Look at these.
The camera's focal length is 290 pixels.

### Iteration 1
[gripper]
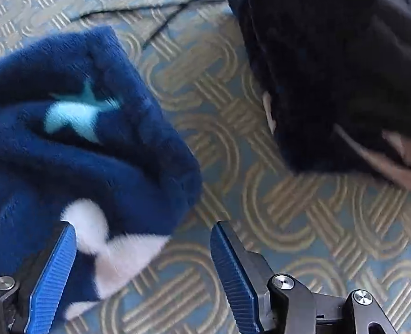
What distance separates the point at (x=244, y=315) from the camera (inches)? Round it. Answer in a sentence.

The point at (x=244, y=315) is at a depth of 3 inches.

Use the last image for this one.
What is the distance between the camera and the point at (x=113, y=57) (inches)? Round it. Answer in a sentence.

Along the camera's viewing axis, the point at (x=113, y=57) is 7 inches out.


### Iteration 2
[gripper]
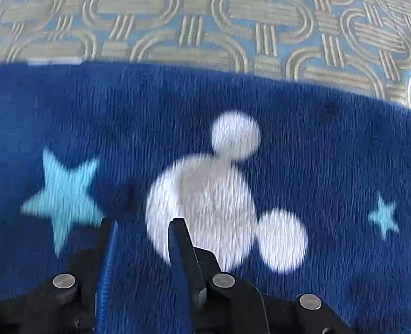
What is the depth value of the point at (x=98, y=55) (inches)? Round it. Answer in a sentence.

The camera is separated from the point at (x=98, y=55) by 9 inches.

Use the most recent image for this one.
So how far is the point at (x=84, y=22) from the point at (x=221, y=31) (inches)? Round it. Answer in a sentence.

The distance of the point at (x=84, y=22) from the point at (x=221, y=31) is about 5 inches.

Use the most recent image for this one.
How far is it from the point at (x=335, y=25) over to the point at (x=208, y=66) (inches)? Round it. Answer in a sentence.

The Euclidean distance from the point at (x=335, y=25) to the point at (x=208, y=66) measures 6 inches.


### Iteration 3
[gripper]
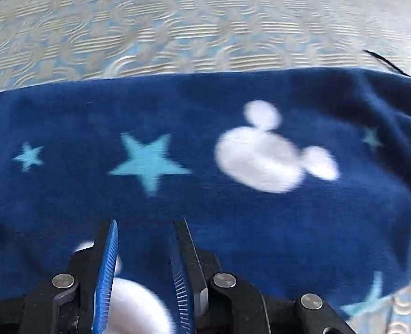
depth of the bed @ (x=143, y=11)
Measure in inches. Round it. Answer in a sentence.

In this image, the depth of the bed @ (x=143, y=11) is roughly 15 inches.

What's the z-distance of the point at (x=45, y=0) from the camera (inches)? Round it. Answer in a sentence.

Relative to the camera, the point at (x=45, y=0) sits at a depth of 15 inches.


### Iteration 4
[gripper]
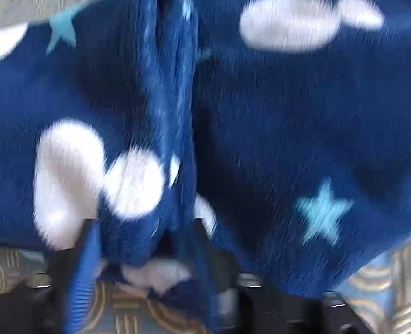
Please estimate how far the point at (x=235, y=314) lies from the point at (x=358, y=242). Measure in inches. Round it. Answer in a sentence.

The point at (x=235, y=314) and the point at (x=358, y=242) sit about 3 inches from each other.

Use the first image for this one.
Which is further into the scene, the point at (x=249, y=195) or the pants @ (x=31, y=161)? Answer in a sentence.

Ranking the point at (x=249, y=195) and the pants @ (x=31, y=161) by depth, the farther comes out as the point at (x=249, y=195).

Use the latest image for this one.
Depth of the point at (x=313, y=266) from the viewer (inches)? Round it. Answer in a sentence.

From where the picture was taken, the point at (x=313, y=266) is about 5 inches away.

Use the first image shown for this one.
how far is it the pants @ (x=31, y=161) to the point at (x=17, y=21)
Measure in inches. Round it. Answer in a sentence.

distance from the pants @ (x=31, y=161) to the point at (x=17, y=21) is roughly 10 inches

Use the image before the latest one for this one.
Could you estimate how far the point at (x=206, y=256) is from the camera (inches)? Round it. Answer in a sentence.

From the lens, the point at (x=206, y=256) is about 3 inches away.

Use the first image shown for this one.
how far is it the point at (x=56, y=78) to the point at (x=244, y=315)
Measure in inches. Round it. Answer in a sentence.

The real-world distance between the point at (x=56, y=78) and the point at (x=244, y=315) is approximately 7 inches.

